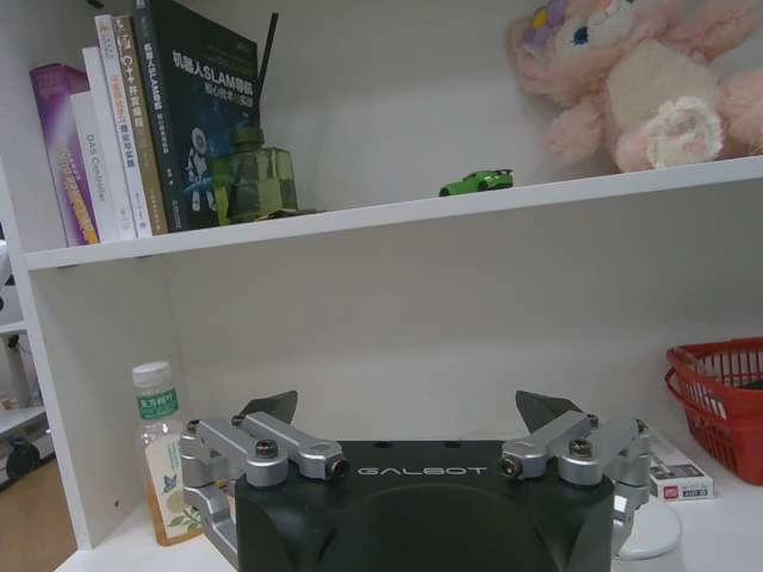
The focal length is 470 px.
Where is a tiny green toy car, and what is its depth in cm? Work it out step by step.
Pixel: (477, 181)
Edge pixels: (444, 186), (512, 177)
Apparent size = sqrt((512 - 444)**2 + (186 - 177)**2) = 69 px
Physical size ~ 7.3 cm
Distance from the camera = focal length * physical size / apparent size = 470 * 7.3 / 69 = 49.7 cm
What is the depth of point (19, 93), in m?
0.51
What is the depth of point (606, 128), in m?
0.54
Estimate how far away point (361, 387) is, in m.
0.71
